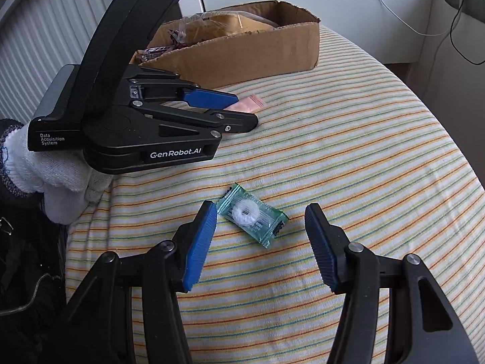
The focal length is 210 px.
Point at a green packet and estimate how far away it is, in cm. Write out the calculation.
Pixel: (258, 218)
Opposite edges: (240, 227), (260, 200)
Apparent span = √((260 − 240)² + (227 − 200)²) = 34 px
True span ≈ 2.2 cm
Depth = focal length × true span / apparent span = 210 × 2.2 / 34 = 13.6 cm
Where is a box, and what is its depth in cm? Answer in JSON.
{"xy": [219, 62], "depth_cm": 19.3}
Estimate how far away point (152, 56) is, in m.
0.253
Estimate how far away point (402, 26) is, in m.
0.374
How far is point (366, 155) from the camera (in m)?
0.152
